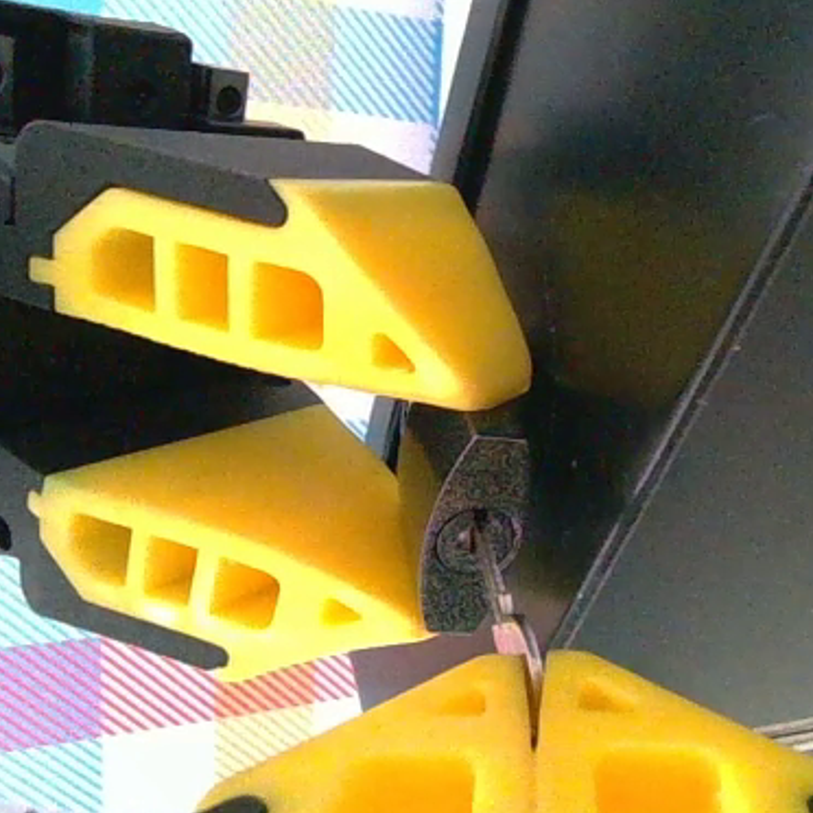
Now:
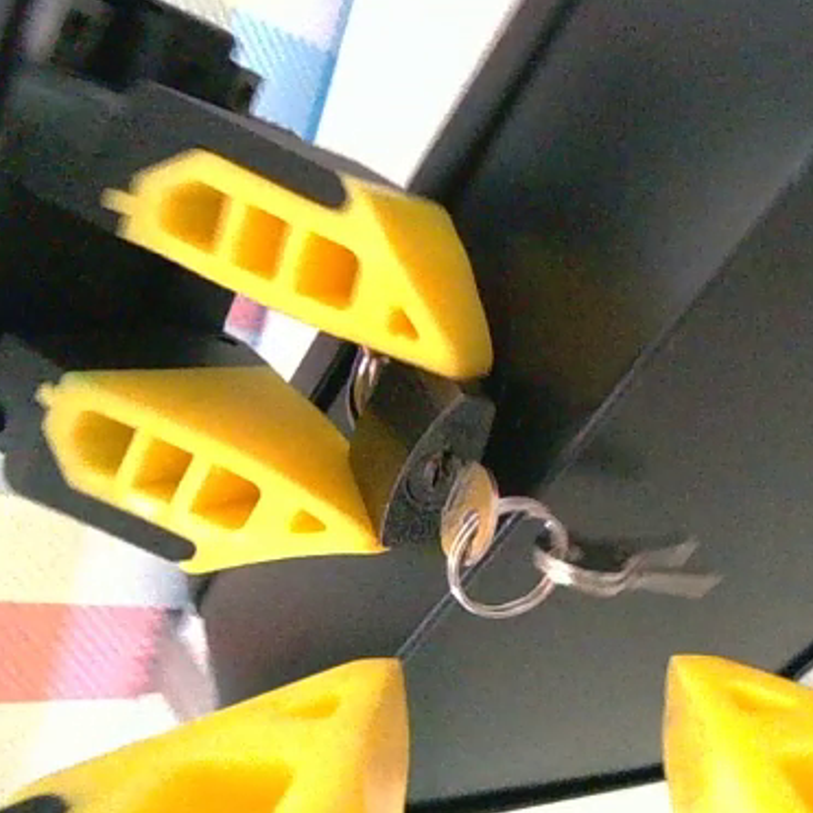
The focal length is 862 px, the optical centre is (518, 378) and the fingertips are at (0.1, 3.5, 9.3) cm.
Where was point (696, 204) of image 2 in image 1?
[782, 94]
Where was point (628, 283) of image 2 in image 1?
[707, 221]
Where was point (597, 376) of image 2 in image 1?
[680, 369]
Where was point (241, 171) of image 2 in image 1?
[162, 204]
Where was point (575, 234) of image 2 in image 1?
[638, 175]
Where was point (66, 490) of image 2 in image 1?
[82, 604]
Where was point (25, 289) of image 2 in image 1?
[10, 379]
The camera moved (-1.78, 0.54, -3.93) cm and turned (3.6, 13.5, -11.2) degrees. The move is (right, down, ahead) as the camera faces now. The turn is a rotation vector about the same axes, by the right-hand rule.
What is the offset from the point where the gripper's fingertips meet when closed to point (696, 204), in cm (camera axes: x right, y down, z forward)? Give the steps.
Same point in image 1: (782, 94)
Lens distortion: small
Without the rotation = (782, 94) rotated by (-3.6, -13.5, 11.2) degrees = (611, 198)
Shift in x = 611 - 696 = -85 px
Pixels from centre = 611 - 518 = 93 px
Depth = (focal length · move right - pixels from centre · move ahead) / shift = (862 · (-1.78) - 93 · (-3.93)) / (-85) = (-1534.36 - (-365.49)) / (-85) = -1168.87 / (-85) = 13.8 cm
Right of the camera = (x - centre x) · depth / focal length = (696 - 518) · 13.8 / 862 = 2.8 cm
Down from the camera = (y - centre y) · depth / focal length = (204 - 378) · 13.8 / 862 = -2.8 cm
Offset = (right, down, depth) - fingertips = (2.8, -2.8, 13.8) - (0.1, 3.5, 9.3) = (2.7, -6.3, 4.5) cm
Is that point where the fingertips would close? no
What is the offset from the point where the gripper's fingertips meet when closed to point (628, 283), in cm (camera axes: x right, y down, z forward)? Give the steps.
Same point in image 1: (707, 221)
Lens distortion: small
Without the rotation = (707, 221) rotated by (-3.6, -13.5, 11.2) degrees = (522, 298)
Shift in x = 522 - 628 = -106 px
Pixels from centre = 522 - 518 = 4 px
Depth = (focal length · move right - pixels from centre · move ahead) / shift = (862 · (-1.78) - 4 · (-3.93)) / (-106) = (-1534.36 - (-15.72)) / (-106) = -1518.64 / (-106) = 14.3 cm
Right of the camera = (x - centre x) · depth / focal length = (628 - 518) · 14.3 / 862 = 1.8 cm
Down from the camera = (y - centre y) · depth / focal length = (283 - 378) · 14.3 / 862 = -1.6 cm
Offset = (right, down, depth) - fingertips = (1.8, -1.6, 14.3) - (0.1, 3.5, 9.3) = (1.7, -5.1, 5.0) cm
Is that point where the fingertips would close? no
